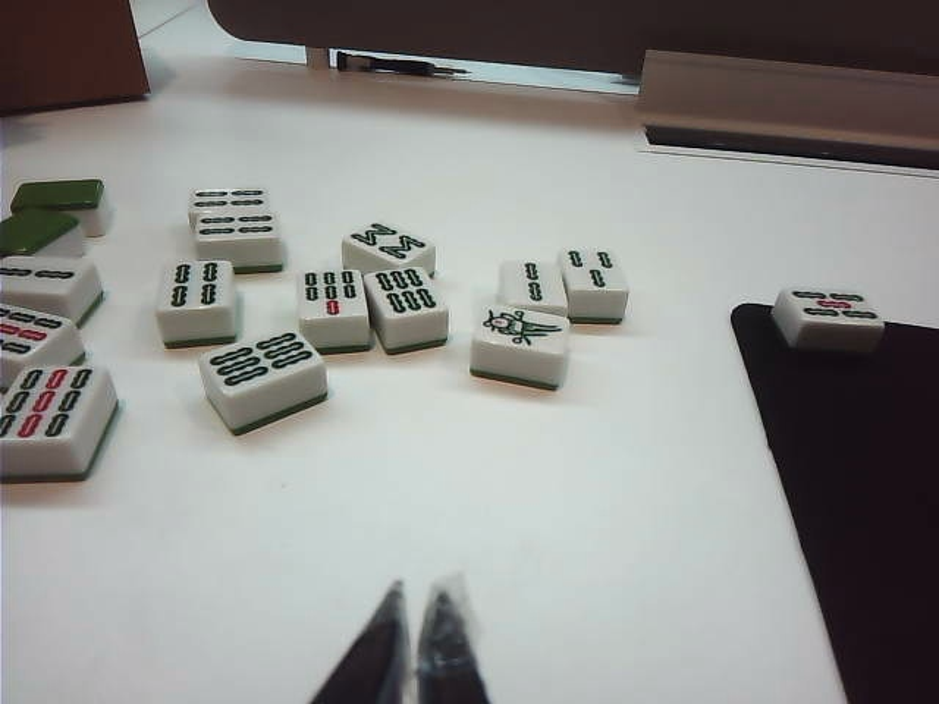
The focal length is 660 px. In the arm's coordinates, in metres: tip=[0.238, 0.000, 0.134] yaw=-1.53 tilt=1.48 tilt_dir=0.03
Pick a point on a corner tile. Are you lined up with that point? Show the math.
Corner tile: at (831, 317)
Where the gripper would land if it went straight down: below the image
Error right in the image ~ 0.186 m
Error up in the image ~ 0.232 m
Image right, in the arm's axes = (cos(yaw), sin(yaw)) = (cos(-1.53), sin(-1.53)) = (0.041, -0.999)
Image up, in the arm's axes = (-sin(yaw), cos(yaw)) = (0.999, 0.041)
Move = error right * image right + error up * image up = 0.186 * (0.041, -0.999) + 0.232 * (0.999, 0.041) = (0.239, -0.176) m
Target = tip + move = (0.238, 0.000) + (0.239, -0.176) = (0.477, -0.176) m
Length of the move = sqrt(0.239**2 + (-0.176)**2) = 0.297 m
Lined up (within 0.02 m)? 0.297 >= 0.02, so no
